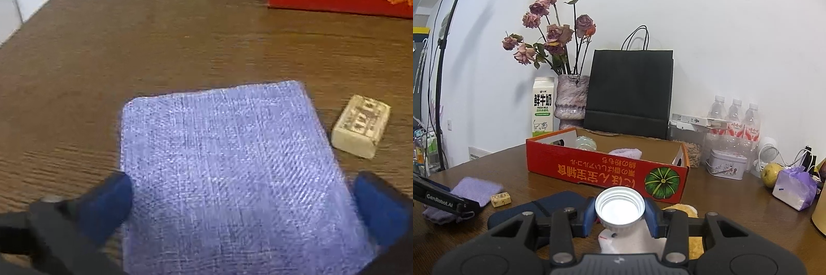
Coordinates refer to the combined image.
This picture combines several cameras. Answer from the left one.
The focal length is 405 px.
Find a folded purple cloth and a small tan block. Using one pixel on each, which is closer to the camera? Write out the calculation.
Folded purple cloth: at (235, 177), depth ≈ 15.5 cm
Small tan block: at (361, 126), depth ≈ 18.5 cm
Depths: 15.5 < 18.5
Closer to the camera: folded purple cloth
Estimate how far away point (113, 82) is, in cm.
23.3
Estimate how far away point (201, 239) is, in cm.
13.4
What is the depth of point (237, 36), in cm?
27.5
